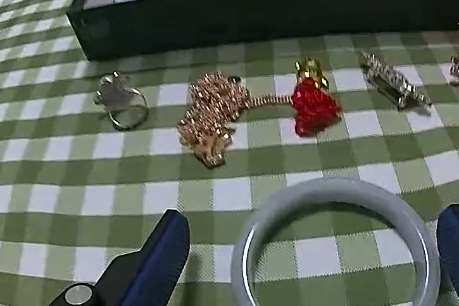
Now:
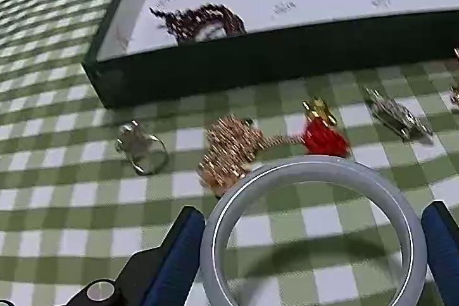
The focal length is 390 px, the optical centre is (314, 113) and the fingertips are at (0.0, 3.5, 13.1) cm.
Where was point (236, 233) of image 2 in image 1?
[213, 199]
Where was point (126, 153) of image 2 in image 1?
[104, 106]
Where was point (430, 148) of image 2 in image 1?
[427, 119]
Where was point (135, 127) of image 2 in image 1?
[116, 78]
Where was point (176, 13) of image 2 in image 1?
out of view
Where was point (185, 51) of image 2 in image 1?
[174, 2]
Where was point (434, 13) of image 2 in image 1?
out of view
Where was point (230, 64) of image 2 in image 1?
[221, 19]
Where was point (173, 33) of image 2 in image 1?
out of view
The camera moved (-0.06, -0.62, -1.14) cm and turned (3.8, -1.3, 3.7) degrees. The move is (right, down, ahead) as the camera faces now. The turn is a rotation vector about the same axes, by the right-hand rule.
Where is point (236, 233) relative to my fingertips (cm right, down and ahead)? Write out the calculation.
Same point in image 1: (213, 199)
Lens distortion: small
Corrected for the turn = (213, 199) rotated by (-3.8, 1.3, -3.7) degrees = (227, 232)
Parallax in x = 227 − 236 = -9 px, too small to triangulate
Estimated depth ≈ 15.5 cm
Right of the camera ≈ -3.3 cm
Down from the camera ≈ 5.0 cm
From the fingertips = (right, down, depth) − fingertips = (-3.3, 5.0, 15.5) − (0.0, 3.5, 13.1) = (-3.3, 1.5, 2.4) cm
Would the fingertips close on that exact spot? no
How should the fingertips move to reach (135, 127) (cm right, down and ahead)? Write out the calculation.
Same point in image 1: (116, 78)
Lens distortion: too large to triangulate
Estimated depth ≈ 18.3 cm
Right of the camera ≈ -9.1 cm
Down from the camera ≈ 0.7 cm
From the fingertips = (right, down, depth) − fingertips = (-9.1, 0.7, 18.3) − (0.0, 3.5, 13.1) = (-9.1, -2.8, 5.2) cm
Would the fingertips close on that exact spot? no
